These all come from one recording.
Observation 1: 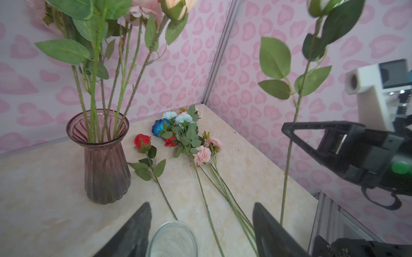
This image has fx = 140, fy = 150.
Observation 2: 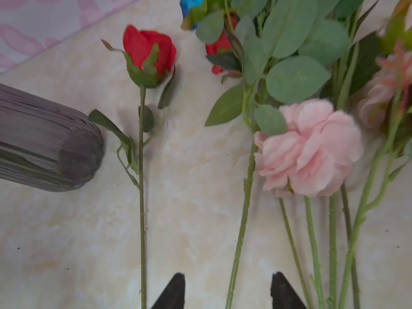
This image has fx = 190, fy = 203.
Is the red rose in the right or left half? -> left
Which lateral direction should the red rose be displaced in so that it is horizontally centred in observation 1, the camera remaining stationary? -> right
